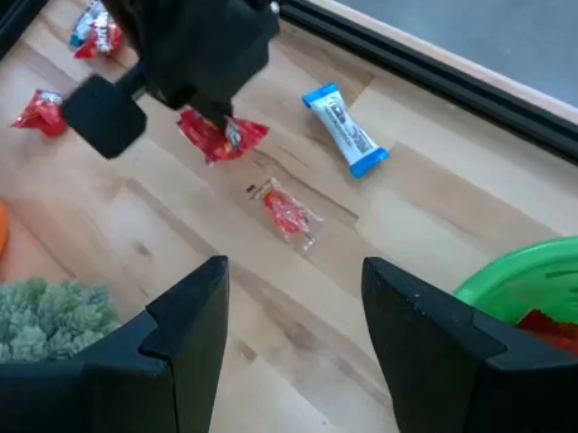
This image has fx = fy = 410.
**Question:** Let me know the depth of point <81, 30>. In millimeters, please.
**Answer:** 471 mm

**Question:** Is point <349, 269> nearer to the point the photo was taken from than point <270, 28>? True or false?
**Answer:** False

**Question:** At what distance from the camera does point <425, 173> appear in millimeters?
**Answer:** 349 mm

